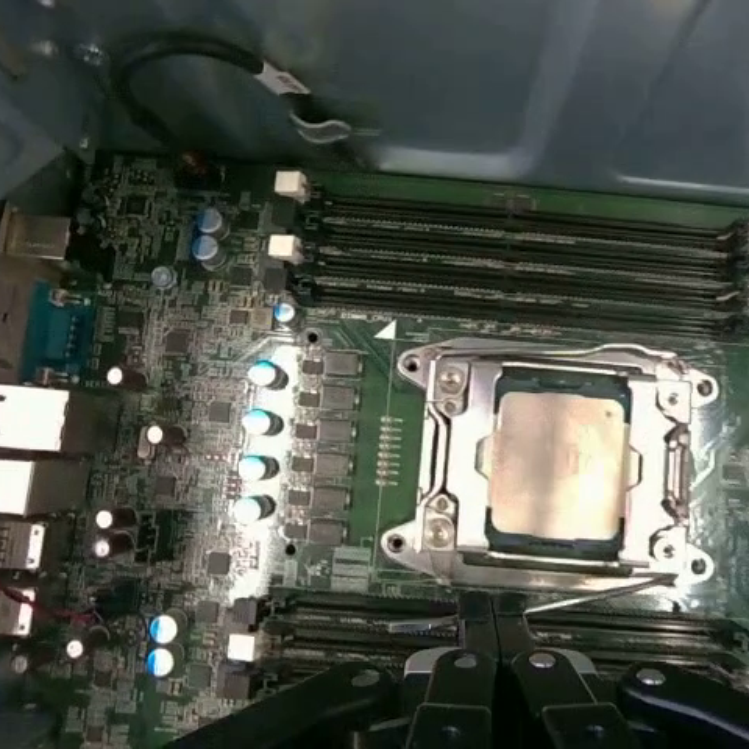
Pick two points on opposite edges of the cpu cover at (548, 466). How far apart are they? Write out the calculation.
Physical size ≈ 8.2 cm
Opposite edges: (421, 463), (689, 471)
Size in pixels = √((689 − 421)² + (471 − 463)²) = 268 px
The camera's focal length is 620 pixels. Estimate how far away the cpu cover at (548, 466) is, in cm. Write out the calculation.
Depth = focal length × physical size / size in pixels = 620 × 8.2 / 268 = 19.0 cm
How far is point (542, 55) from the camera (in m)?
0.145
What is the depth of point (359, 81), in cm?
16.4
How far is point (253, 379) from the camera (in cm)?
18.6
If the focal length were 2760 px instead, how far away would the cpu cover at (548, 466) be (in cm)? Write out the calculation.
Depth = focal length × physical size / size in pixels = 2760 × 8.2 / 268 = 84.4 cm
